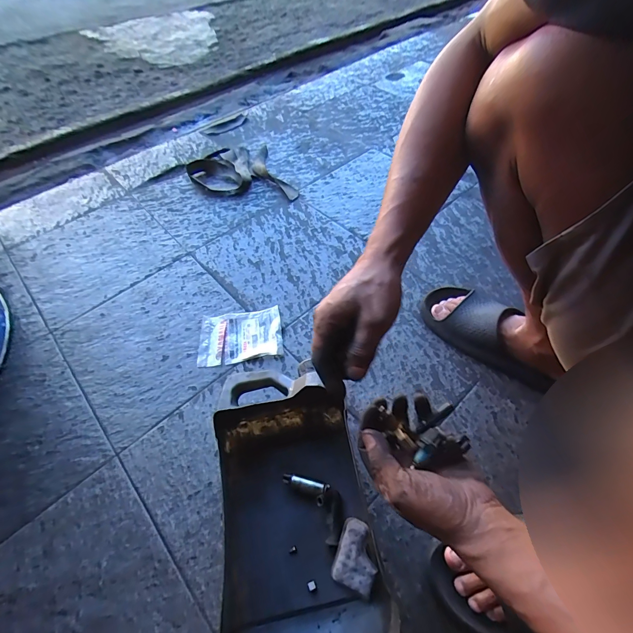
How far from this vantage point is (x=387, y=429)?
0.361m

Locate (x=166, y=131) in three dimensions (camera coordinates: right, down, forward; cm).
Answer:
(-49.0, -60.5, 110.2)

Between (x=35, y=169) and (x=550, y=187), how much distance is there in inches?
50.50

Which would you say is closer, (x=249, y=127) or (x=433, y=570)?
(x=433, y=570)

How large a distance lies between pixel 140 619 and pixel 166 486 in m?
0.140

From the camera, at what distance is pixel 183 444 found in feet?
1.665

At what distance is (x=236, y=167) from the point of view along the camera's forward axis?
0.875 m

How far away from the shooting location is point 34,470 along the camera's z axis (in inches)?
19.42

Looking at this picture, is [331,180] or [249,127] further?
[249,127]

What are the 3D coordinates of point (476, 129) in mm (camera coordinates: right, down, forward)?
(144, -169, 304)

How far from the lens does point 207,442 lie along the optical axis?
508mm

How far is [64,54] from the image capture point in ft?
4.962

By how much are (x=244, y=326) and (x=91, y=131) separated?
0.978m

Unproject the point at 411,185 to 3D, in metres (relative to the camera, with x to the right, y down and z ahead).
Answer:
(0.092, -0.127, 0.327)

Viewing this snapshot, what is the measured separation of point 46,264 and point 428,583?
0.895 metres

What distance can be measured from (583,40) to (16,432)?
2.635ft

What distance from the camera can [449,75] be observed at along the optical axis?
1.057 feet

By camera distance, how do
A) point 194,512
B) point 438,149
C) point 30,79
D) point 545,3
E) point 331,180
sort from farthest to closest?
point 30,79, point 331,180, point 194,512, point 438,149, point 545,3

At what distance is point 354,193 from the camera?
83.0cm

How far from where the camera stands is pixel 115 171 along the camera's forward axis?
925 millimetres

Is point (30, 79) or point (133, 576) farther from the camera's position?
point (30, 79)

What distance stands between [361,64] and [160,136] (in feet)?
2.579

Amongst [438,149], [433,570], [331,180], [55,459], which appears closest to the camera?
[438,149]
